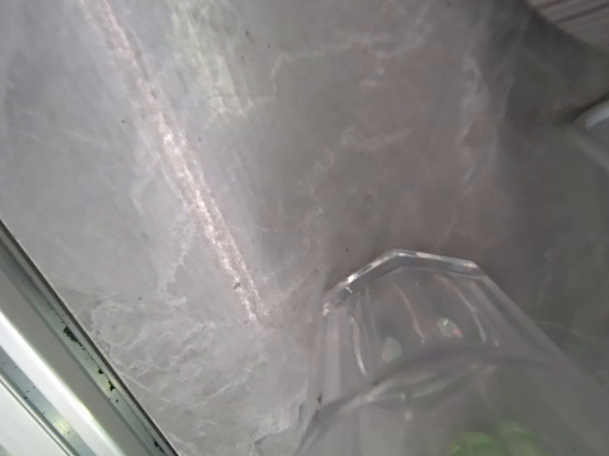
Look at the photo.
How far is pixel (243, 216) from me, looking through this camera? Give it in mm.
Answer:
128 mm.
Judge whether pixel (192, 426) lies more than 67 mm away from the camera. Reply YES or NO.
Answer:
YES.
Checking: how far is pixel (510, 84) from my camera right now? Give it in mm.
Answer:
112 mm.
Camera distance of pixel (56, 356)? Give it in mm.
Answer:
155 mm.
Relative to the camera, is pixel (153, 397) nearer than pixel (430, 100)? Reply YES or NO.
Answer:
NO.
